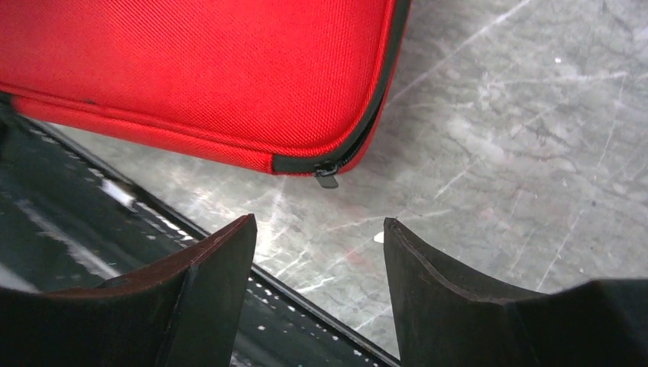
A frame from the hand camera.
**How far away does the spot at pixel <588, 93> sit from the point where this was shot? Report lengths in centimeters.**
It's about 23.5 cm away.

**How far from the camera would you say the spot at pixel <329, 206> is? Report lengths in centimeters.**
Close to 25.8 cm.

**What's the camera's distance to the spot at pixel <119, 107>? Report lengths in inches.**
It's about 6.9 in away.

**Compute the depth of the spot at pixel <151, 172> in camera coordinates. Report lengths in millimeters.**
I'd say 276 mm.

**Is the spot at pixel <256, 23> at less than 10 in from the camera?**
yep

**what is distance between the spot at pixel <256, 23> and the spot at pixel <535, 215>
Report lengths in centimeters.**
I'd say 22.6 cm.

